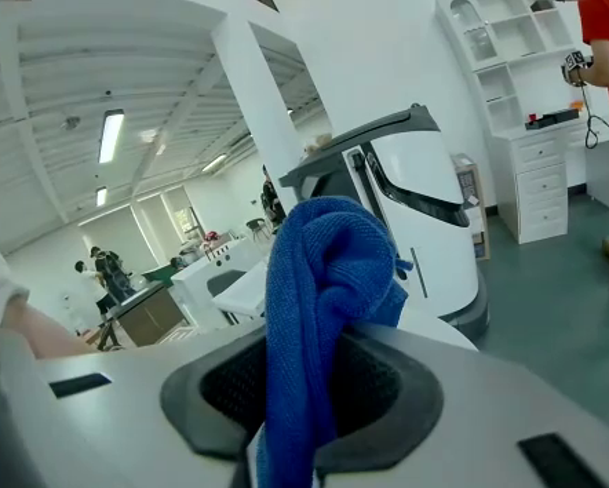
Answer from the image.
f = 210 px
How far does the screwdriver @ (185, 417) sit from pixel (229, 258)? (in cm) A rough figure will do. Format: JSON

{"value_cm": null}

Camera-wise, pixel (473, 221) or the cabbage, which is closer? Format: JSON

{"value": null}

